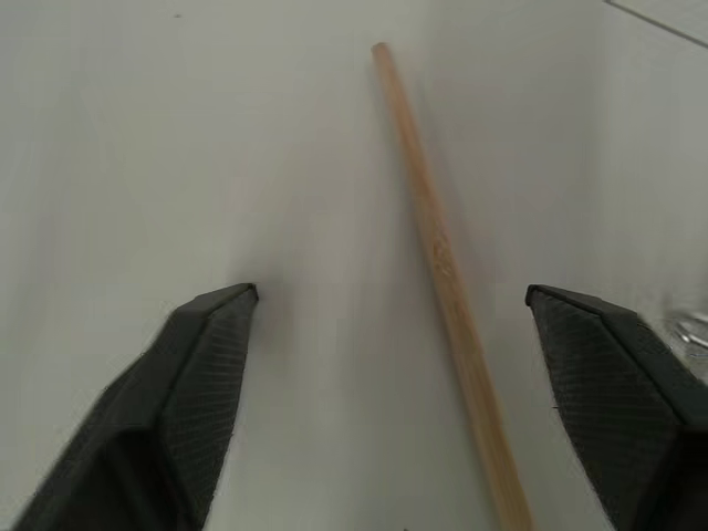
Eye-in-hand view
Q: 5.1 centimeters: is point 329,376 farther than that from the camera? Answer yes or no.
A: yes
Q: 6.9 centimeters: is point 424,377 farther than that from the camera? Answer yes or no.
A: yes
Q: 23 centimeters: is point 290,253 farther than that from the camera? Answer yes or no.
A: no
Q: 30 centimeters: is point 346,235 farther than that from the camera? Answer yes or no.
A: no
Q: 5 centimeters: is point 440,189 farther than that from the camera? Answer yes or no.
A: yes
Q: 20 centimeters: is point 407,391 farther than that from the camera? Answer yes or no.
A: no
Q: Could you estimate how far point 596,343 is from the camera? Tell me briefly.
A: I'd estimate 7.4 centimeters.
